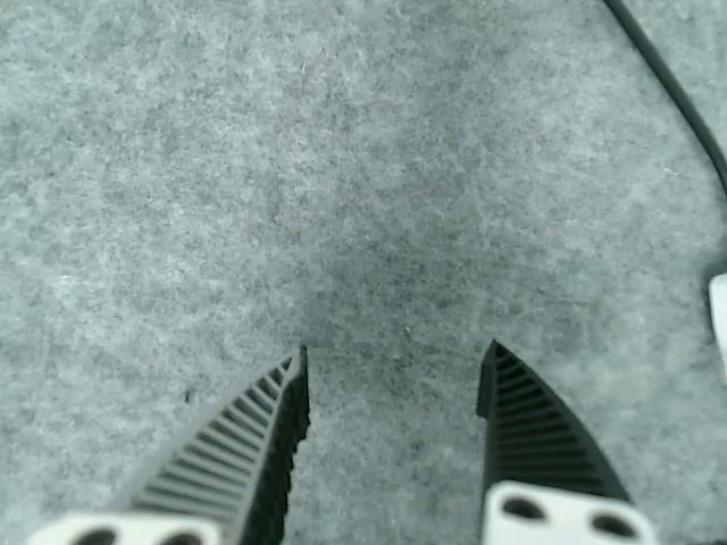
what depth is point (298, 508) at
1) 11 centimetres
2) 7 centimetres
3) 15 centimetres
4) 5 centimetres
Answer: 3) 15 centimetres
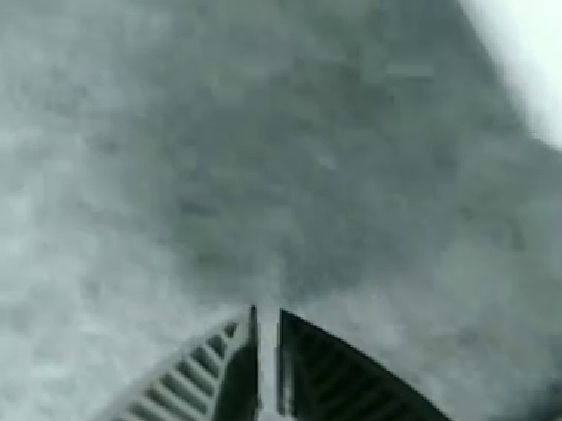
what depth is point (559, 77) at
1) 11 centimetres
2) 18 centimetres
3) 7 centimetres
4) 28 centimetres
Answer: 1) 11 centimetres
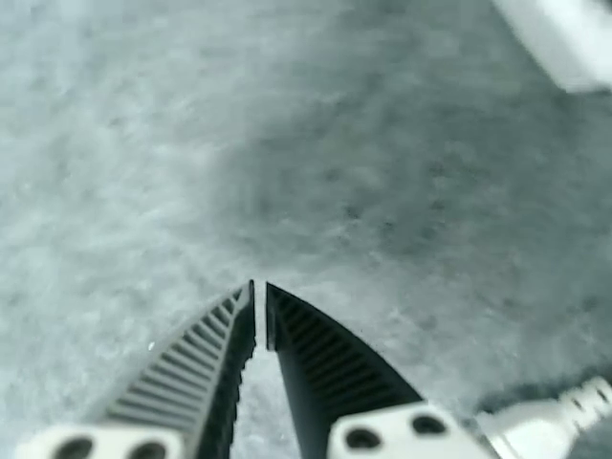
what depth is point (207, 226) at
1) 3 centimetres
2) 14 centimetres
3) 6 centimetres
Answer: 2) 14 centimetres
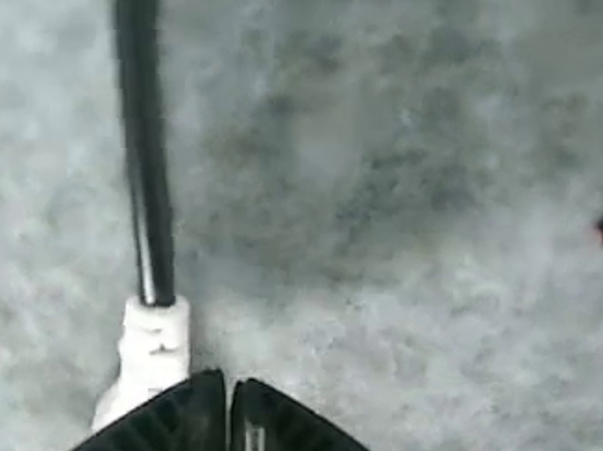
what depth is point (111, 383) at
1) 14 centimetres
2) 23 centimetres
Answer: 1) 14 centimetres
